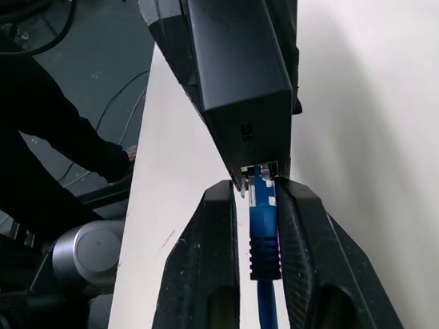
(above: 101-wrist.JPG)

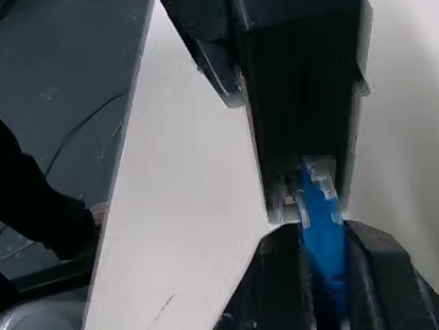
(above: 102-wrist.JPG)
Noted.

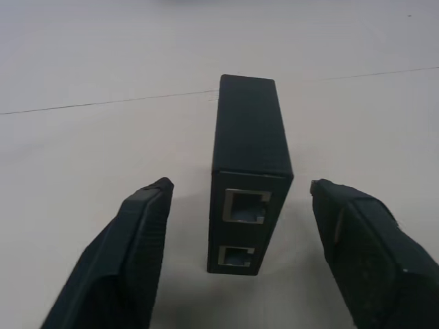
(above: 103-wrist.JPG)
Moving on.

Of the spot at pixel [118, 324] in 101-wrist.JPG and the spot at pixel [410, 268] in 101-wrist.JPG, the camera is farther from the spot at pixel [118, 324] in 101-wrist.JPG.
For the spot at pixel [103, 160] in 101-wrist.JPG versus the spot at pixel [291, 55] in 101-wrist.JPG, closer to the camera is the spot at pixel [291, 55] in 101-wrist.JPG.
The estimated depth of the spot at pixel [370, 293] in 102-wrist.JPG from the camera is 2.6 inches.
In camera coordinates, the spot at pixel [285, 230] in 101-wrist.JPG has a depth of 3.0 inches.
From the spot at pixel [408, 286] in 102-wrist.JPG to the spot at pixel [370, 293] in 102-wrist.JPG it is 0.2 inches.
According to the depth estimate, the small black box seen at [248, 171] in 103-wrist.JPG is 2.6 inches from the camera.
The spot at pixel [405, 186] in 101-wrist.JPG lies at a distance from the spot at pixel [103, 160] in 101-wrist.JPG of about 36.1 inches.
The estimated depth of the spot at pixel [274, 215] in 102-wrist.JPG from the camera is 4.5 inches.
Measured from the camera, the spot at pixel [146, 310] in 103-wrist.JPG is 2.7 inches away.
